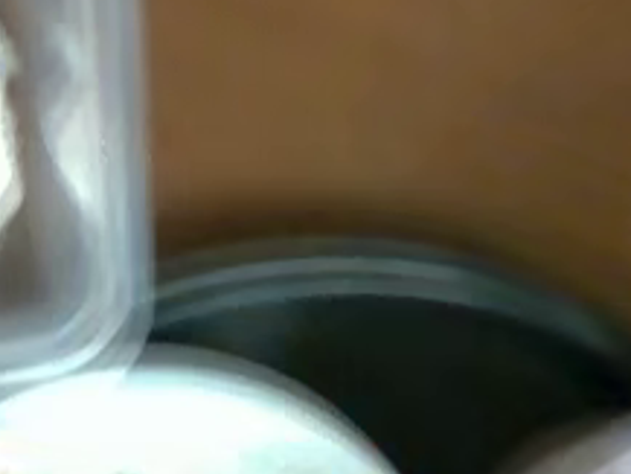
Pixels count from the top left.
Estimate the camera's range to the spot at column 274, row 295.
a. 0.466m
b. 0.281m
b. 0.281m

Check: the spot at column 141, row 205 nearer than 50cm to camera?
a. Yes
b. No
a. Yes

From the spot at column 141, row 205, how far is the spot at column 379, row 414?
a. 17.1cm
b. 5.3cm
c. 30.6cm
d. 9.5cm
d. 9.5cm

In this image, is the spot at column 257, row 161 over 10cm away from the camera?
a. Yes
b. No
a. Yes

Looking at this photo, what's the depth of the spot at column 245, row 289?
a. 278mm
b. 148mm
a. 278mm

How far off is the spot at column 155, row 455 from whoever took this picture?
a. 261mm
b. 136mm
a. 261mm

